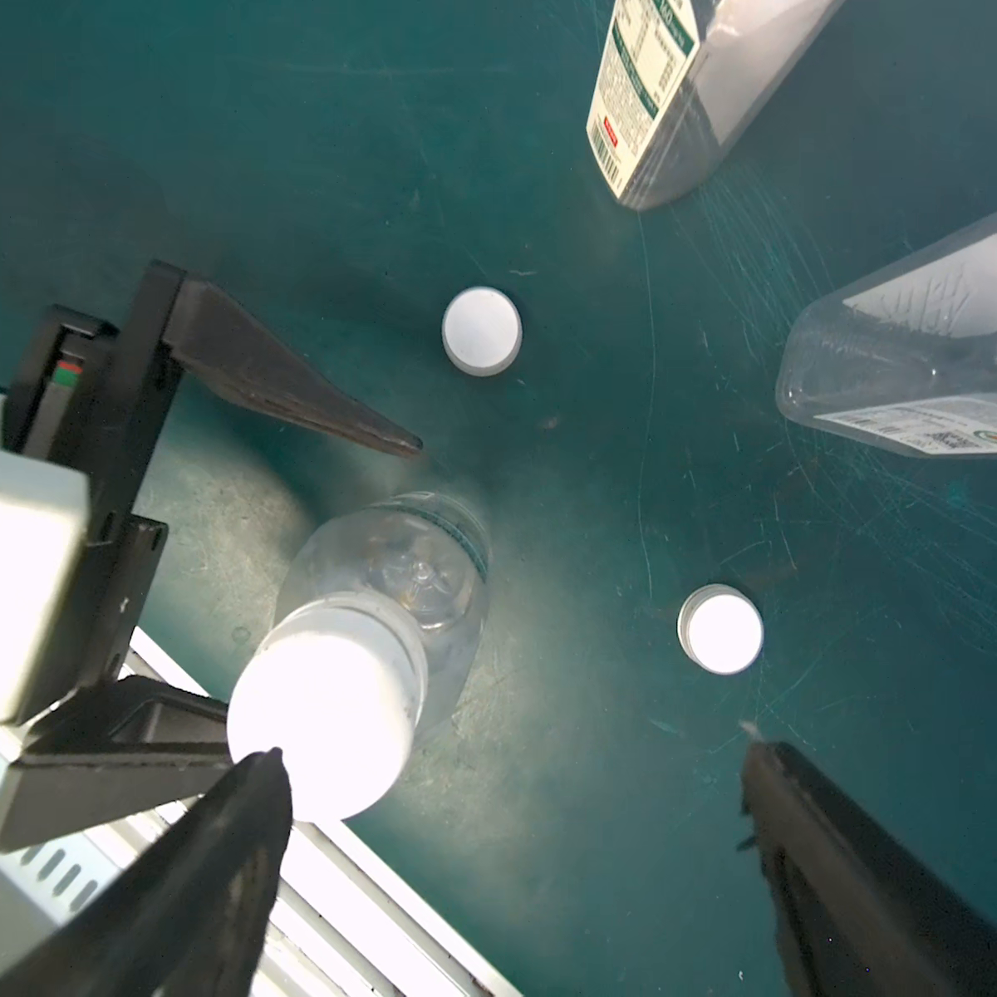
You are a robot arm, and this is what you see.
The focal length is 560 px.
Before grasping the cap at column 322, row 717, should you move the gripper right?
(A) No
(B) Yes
(A)
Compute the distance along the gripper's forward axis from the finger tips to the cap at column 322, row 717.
1.4 centimetres
